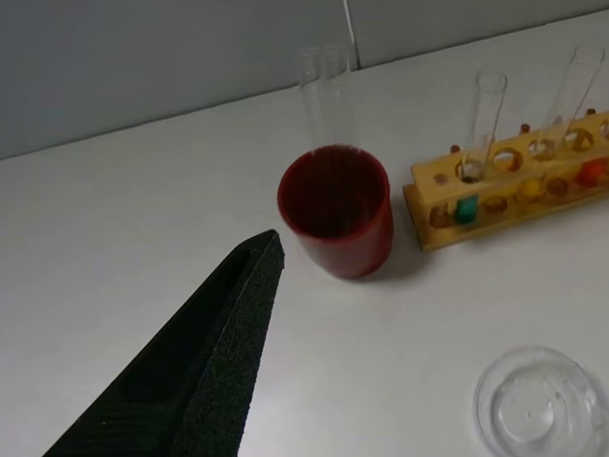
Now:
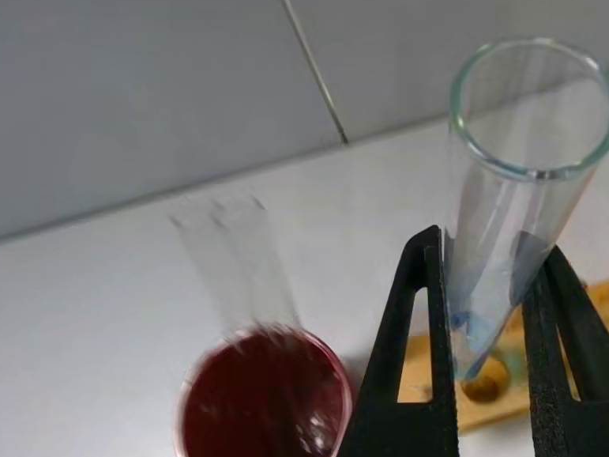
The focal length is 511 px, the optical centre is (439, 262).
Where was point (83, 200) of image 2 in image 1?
[169, 102]
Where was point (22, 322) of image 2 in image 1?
[123, 189]
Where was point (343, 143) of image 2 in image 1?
[358, 69]
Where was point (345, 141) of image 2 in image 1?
[360, 68]
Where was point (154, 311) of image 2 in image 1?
[226, 178]
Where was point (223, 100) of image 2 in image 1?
[286, 23]
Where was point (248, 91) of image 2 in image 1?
[303, 17]
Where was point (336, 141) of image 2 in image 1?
[354, 68]
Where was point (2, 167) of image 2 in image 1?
[125, 66]
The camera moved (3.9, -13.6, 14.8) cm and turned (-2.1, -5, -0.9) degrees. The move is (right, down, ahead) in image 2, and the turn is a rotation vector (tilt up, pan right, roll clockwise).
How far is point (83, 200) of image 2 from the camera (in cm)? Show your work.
Match in image 1: (169, 102)
Lens distortion: small
Corrected for the turn = (169, 102) rotated by (2.1, 5, 0.9) degrees = (223, 84)
Shift in x = 223 - 83 = 140 px
Pixels from centre = 223 - 439 = -216 px
Depth = (focal length * move right - pixels from centre * move ahead) / shift = (511 * 3.9 - (-216) * 14.8) / 140 = (1992.9 - (-3196.8)) / 140 = 5189.7 / 140 = 37.1 cm
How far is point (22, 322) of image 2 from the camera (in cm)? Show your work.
Match in image 1: (123, 189)
Lens distortion: small
Corrected for the turn = (123, 189) rotated by (2.1, 5, 0.9) degrees = (181, 169)
Shift in x = 181 - 22 = 159 px
Pixels from centre = 181 - 439 = -258 px
Depth = (focal length * move right - pixels from centre * move ahead) / shift = (511 * 3.9 - (-258) * 14.8) / 159 = (1992.9 - (-3818.4)) / 159 = 5811.3 / 159 = 36.5 cm
